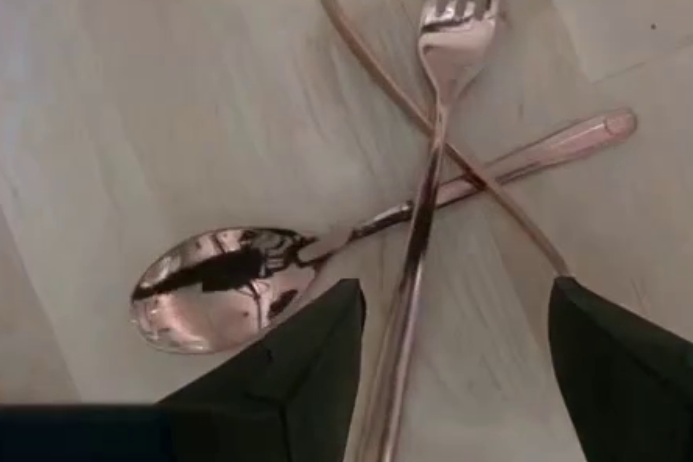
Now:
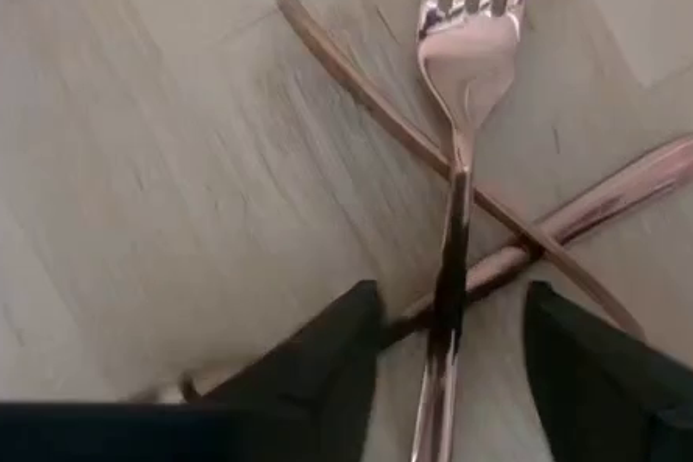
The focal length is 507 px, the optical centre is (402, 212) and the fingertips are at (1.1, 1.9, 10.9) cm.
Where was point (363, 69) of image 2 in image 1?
[380, 52]
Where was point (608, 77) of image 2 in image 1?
[563, 70]
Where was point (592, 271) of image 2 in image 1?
[523, 204]
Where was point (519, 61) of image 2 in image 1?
[493, 53]
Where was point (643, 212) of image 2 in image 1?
[570, 163]
